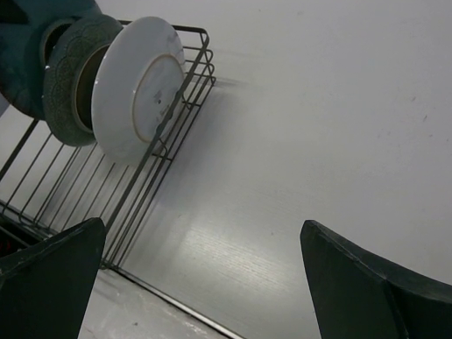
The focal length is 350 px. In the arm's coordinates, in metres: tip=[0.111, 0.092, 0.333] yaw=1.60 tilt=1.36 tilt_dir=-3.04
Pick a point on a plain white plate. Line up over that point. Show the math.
Plain white plate: pixel (139, 79)
Where the gripper would land: (295, 313)
Gap right in the image ≈ -0.146 m
Gap up in the image ≈ 0.268 m
Image right, in the arm's axes = (cos(yaw), sin(yaw)) = (cos(1.60), sin(1.60)) = (-0.029, 1.000)
Image up, in the arm's axes = (-sin(yaw), cos(yaw)) = (-1.000, -0.029)
Move = gap right × image right + gap up × image up = -0.146 × (-0.029, 1.000) + 0.268 × (-1.000, -0.029) = (-0.264, -0.154) m
Goal = tip + move = (0.111, 0.092) + (-0.264, -0.154) = (-0.153, -0.062) m
Length of the move = √((-0.264)² + (-0.154)²) = 0.306 m
Lined up to begin with (within 0.02 m)? 0.306 ≥ 0.02, so no
